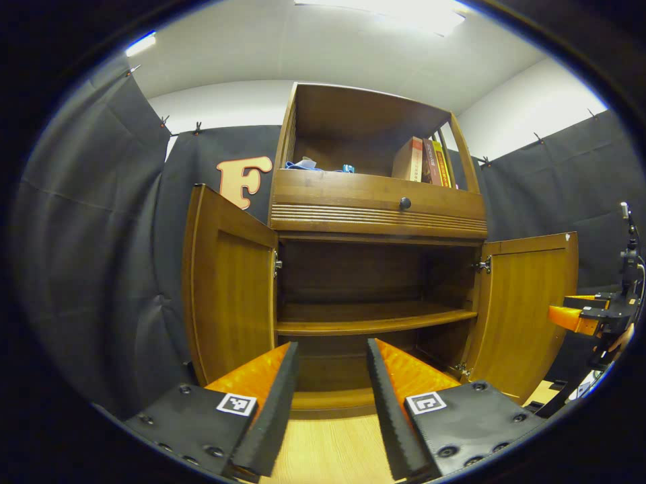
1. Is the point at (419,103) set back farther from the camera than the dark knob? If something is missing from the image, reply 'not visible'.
yes
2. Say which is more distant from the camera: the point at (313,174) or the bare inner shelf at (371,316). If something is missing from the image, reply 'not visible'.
the bare inner shelf at (371,316)
